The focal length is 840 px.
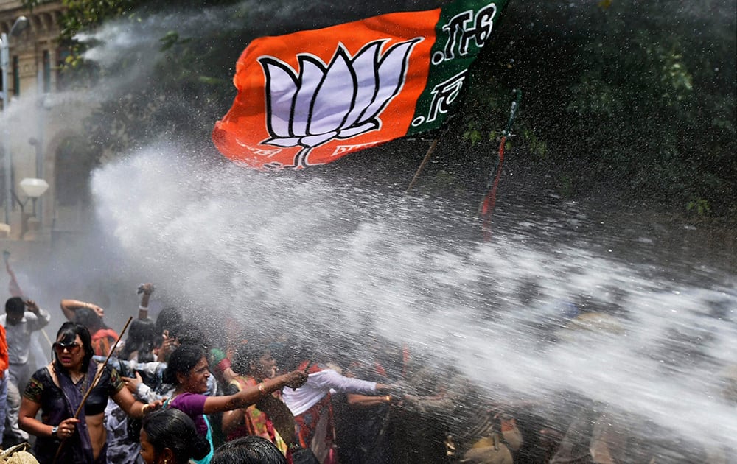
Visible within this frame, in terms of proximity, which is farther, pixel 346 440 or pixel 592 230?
pixel 592 230

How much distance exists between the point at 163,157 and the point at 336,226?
4517 mm

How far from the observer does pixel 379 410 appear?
4.70 metres

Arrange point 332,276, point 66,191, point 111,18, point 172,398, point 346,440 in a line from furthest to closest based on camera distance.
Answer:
point 66,191 > point 111,18 > point 332,276 > point 346,440 > point 172,398

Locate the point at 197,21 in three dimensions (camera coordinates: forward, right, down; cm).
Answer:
(1062, -217, -266)

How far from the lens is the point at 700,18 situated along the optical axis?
27.2 feet

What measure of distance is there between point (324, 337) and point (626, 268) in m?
2.80

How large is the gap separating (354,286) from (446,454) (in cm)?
148

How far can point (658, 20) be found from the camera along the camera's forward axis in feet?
27.4

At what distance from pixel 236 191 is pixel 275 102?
177 cm

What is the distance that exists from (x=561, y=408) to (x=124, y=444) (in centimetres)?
231

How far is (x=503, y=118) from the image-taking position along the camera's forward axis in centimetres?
834

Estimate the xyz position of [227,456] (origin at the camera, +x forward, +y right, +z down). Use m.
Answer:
(2.40, -0.40, 0.64)

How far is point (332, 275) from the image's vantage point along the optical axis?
5.89 m

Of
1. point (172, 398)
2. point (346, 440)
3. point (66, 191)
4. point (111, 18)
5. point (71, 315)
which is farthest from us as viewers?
point (66, 191)

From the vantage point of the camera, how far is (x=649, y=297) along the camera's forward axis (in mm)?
5066

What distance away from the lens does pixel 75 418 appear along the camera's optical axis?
4.23 m

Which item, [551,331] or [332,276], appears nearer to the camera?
[551,331]

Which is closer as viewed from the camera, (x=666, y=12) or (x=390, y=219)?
(x=390, y=219)

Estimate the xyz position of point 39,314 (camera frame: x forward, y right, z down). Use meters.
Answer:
(7.26, -2.84, 0.72)

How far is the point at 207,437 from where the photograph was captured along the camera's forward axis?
3.78m

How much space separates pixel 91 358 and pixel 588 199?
564 centimetres

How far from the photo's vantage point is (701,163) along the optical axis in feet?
27.9
